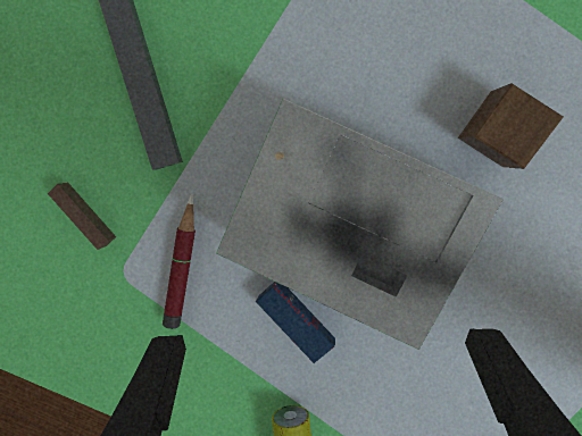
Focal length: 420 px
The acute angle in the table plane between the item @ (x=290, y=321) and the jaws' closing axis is 48°.
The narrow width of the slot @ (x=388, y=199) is 5 cm.
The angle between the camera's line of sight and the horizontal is 79°.
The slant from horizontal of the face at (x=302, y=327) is 0°.
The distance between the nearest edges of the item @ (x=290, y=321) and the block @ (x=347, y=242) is 2 cm.
